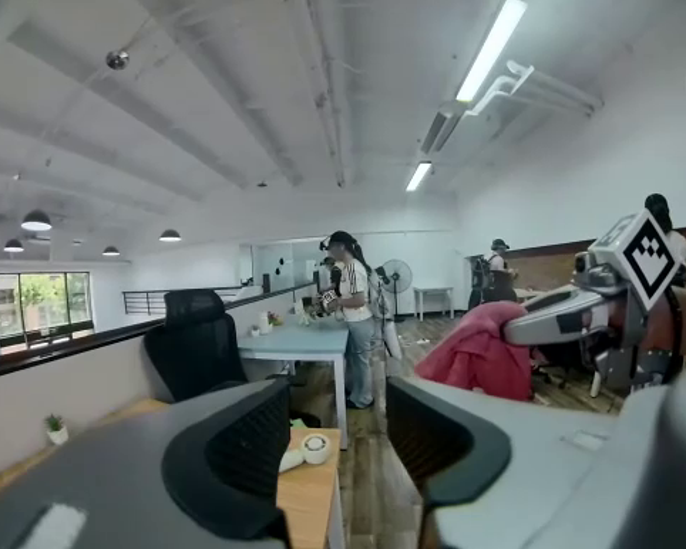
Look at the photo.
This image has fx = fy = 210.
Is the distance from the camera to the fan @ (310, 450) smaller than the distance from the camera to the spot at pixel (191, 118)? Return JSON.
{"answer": true}
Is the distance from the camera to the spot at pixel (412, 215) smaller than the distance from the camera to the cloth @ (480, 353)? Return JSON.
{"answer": false}
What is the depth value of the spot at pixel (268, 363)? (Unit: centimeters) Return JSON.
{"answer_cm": 197.5}
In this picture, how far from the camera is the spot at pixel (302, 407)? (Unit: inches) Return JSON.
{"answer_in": 71.4}
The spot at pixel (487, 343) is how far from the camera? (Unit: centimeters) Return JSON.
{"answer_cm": 18.6}
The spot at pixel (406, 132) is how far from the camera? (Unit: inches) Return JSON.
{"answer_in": 127.7}
